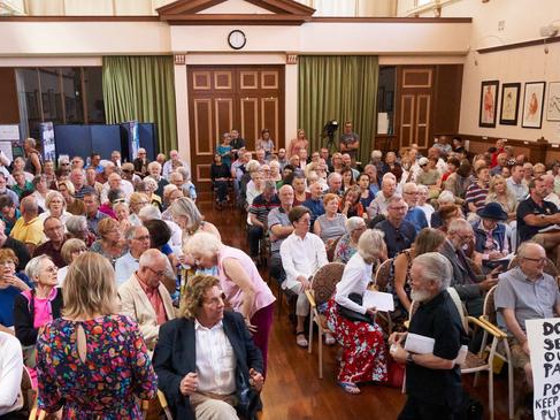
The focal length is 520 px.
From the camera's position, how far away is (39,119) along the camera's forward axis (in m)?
11.5

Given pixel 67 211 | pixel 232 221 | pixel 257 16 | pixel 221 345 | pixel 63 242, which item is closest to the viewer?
pixel 221 345

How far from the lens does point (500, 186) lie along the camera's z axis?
234 inches

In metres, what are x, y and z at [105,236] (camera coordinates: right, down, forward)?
(-1.34, 0.20, 3.97)

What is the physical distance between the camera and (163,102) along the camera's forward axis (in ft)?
37.9

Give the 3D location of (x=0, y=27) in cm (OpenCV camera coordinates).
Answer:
(-562, -368, 1039)

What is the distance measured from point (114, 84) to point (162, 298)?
9.21 m

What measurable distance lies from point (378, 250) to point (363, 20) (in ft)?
29.5

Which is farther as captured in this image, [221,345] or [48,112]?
[48,112]

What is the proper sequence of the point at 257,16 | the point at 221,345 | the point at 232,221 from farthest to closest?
the point at 257,16 > the point at 232,221 > the point at 221,345

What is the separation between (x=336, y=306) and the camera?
152 inches

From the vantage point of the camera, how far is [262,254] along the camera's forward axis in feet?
21.5

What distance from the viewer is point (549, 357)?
3054mm

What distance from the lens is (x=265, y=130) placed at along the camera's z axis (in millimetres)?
11364

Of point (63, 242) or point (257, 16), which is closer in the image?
point (63, 242)

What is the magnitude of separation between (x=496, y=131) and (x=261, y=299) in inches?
356

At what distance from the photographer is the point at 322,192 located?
20.2ft

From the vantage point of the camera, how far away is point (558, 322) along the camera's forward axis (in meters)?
3.06

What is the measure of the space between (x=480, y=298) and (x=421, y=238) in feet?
2.52

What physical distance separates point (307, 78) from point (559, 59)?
5.04 metres

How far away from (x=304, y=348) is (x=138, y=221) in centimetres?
205

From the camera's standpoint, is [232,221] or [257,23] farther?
[257,23]

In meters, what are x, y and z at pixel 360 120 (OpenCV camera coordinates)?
(1.89, -2.11, 12.27)
